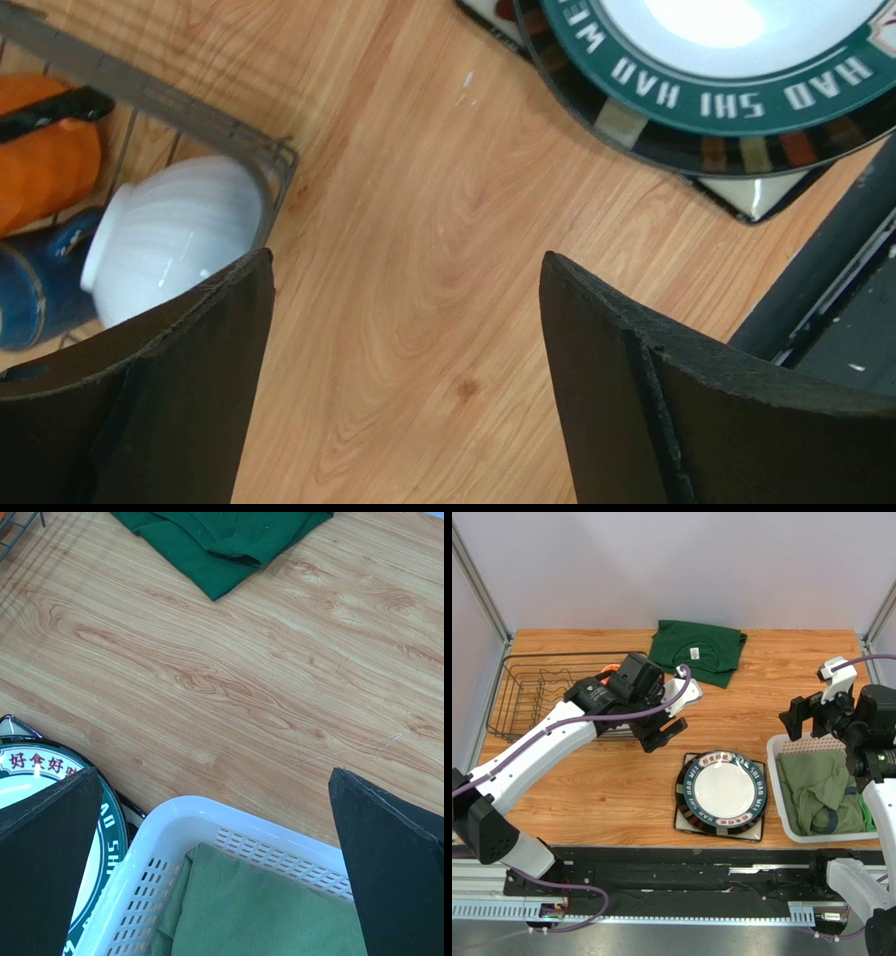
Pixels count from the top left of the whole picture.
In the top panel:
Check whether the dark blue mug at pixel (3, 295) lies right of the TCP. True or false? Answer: False.
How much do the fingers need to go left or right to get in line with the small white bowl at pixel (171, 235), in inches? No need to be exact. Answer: 4 inches to the left.
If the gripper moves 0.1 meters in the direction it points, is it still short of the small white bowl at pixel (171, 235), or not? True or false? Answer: False.
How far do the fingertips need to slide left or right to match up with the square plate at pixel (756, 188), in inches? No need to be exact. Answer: 7 inches to the right.
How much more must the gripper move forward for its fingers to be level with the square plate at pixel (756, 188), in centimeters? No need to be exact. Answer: 12 centimeters.
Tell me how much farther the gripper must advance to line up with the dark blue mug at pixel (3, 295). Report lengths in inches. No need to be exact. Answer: 3 inches.
